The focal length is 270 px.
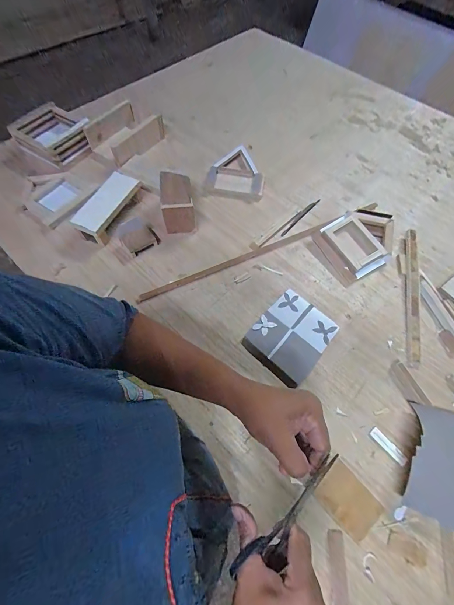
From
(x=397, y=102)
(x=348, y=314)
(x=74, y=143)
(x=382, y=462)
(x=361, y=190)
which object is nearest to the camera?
(x=382, y=462)

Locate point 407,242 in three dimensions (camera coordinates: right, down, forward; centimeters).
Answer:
(40.5, -13.4, 61.0)

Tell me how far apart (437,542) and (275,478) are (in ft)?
0.78

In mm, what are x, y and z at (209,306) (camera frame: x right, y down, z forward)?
(-35, 8, 539)

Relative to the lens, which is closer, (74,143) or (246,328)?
(246,328)

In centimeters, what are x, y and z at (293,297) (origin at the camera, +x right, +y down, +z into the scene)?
(13.2, -1.0, 53.8)

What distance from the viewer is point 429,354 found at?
508 mm

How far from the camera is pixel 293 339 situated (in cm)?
50.4

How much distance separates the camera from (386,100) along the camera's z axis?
0.88m

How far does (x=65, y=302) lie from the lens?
26.1 centimetres

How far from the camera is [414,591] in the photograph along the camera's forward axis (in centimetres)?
36.4

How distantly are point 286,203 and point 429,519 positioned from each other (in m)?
0.63

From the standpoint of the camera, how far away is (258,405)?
0.28 metres

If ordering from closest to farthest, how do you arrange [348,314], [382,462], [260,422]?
[260,422]
[382,462]
[348,314]

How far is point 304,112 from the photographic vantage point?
0.92 m

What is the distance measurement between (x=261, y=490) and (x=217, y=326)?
0.27 metres

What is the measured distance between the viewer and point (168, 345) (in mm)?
349

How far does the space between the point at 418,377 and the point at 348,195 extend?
449mm

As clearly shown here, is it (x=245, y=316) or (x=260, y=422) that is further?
(x=245, y=316)

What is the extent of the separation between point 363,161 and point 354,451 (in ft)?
2.36

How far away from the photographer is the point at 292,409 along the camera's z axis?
273mm

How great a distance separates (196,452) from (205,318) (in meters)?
0.24

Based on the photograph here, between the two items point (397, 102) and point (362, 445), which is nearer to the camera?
point (362, 445)
